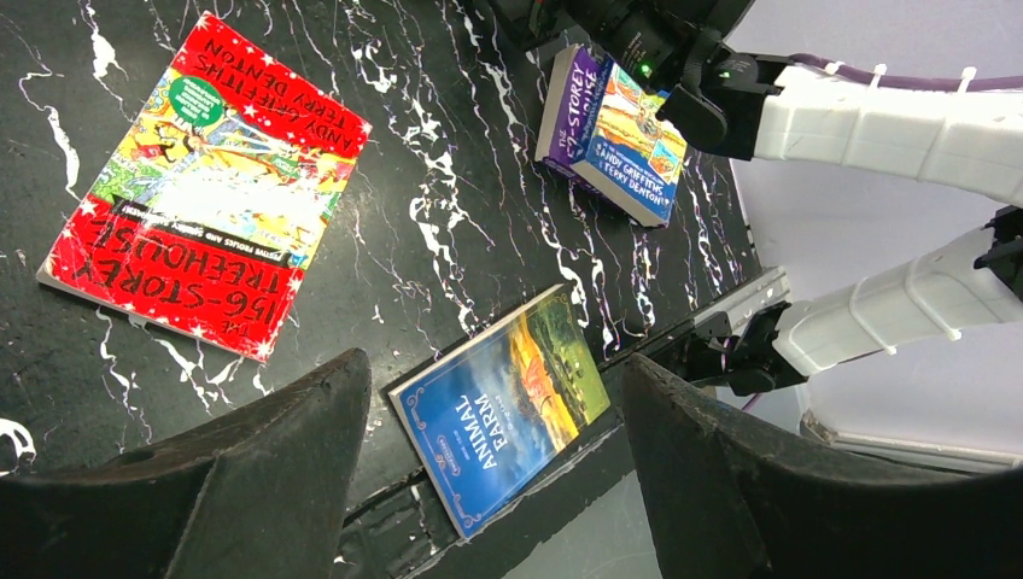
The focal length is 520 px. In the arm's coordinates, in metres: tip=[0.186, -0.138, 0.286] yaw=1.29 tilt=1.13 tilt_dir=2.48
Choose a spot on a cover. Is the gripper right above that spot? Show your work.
Cover: pixel (186, 244)
Where the gripper would land: (265, 356)
Error right in the picture ≈ -0.051 m
Error up in the picture ≈ 0.069 m
Picture right, in the arm's axes = (cos(yaw), sin(yaw)) = (cos(1.29), sin(1.29)) = (0.277, 0.961)
Picture up, in the arm's axes = (-sin(yaw), cos(yaw)) = (-0.961, 0.277)
Move = error right × picture right + error up × picture up = -0.051 × (0.277, 0.961) + 0.069 × (-0.961, 0.277) = (-0.080, -0.030) m
Target = tip + move = (0.186, -0.138) + (-0.080, -0.030) = (0.106, -0.168) m
Length of the move = √((-0.080)² + (-0.030)²) = 0.085 m
Lined up (within 0.02 m)? 0.085 ≥ 0.02, so no
